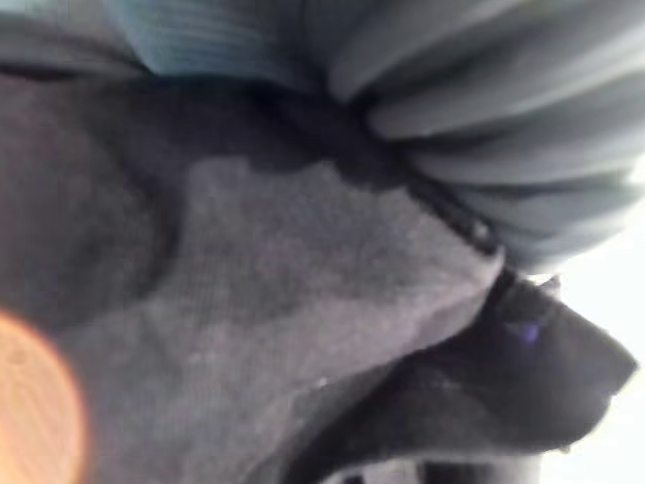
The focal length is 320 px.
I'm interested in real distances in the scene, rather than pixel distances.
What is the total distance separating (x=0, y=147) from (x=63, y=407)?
0.06m

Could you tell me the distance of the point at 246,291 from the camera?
0.06m

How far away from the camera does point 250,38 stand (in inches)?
2.89

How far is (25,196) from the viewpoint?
0.217ft

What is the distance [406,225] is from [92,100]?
3.33 inches

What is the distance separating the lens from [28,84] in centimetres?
8.4

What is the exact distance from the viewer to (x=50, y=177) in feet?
0.23

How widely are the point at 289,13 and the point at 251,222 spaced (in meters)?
0.04

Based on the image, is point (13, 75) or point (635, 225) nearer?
point (635, 225)

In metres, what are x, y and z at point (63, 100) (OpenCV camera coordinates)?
(-0.065, -0.035, 0.083)

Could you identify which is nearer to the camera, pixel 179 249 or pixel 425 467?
pixel 179 249

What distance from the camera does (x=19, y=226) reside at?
6.2cm

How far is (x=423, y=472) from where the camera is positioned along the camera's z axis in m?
0.09

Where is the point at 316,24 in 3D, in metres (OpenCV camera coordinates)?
(-0.001, -0.041, 0.063)

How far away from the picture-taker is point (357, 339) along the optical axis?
61 mm

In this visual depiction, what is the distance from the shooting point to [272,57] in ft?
0.25

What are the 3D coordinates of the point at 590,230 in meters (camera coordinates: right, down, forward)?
(0.050, -0.002, 0.059)

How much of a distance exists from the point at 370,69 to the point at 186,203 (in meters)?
0.04

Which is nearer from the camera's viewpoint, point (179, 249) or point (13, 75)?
point (179, 249)

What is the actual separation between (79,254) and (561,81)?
0.08 m

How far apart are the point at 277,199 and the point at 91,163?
4.4 centimetres
